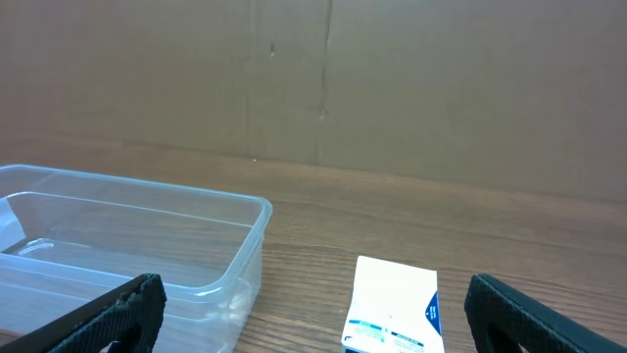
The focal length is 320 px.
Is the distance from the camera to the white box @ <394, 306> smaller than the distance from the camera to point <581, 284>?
Yes

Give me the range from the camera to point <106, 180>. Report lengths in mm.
About 345 millimeters

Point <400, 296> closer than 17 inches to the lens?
Yes

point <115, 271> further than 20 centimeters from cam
Yes

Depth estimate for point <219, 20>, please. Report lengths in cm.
About 57.6 centimeters

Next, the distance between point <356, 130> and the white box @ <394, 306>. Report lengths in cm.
About 38.6 centimeters

